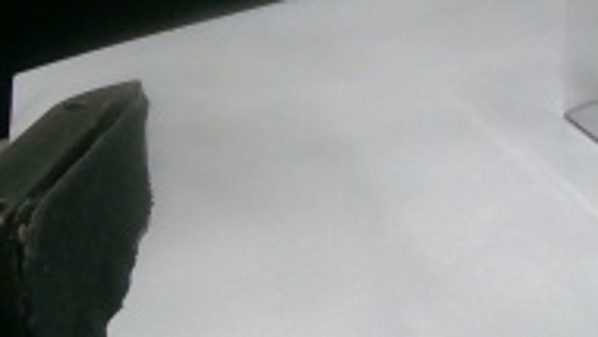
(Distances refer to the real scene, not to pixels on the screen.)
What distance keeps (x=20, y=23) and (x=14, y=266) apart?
3.567 ft

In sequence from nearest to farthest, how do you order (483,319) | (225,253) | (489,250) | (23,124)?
(483,319) → (489,250) → (225,253) → (23,124)

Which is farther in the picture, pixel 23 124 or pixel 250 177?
pixel 23 124

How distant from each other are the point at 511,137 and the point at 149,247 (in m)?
0.203

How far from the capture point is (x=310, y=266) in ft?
1.075

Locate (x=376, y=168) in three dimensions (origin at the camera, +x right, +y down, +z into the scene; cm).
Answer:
(4.3, -0.1, 37.5)

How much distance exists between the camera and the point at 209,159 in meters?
0.411

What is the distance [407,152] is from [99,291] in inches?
12.17

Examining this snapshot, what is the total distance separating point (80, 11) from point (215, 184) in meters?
0.790

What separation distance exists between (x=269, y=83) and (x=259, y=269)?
0.176 metres

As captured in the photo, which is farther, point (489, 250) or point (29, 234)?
point (489, 250)

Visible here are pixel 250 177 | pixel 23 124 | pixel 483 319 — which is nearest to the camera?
pixel 483 319

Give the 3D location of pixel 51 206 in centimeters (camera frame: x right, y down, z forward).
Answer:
(-2.5, 0.4, 7.3)

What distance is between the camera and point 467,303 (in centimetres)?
29.3

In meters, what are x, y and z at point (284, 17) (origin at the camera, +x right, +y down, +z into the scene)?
(-0.011, -0.124, 0.554)

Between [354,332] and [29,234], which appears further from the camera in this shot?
[354,332]

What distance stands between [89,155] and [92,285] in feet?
0.050

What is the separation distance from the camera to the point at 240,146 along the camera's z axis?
417 mm

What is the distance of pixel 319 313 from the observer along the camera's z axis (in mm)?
304

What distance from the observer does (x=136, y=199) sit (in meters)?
0.098

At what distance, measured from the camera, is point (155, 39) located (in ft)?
1.843

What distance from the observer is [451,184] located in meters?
0.355

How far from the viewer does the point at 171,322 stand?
1.035 feet
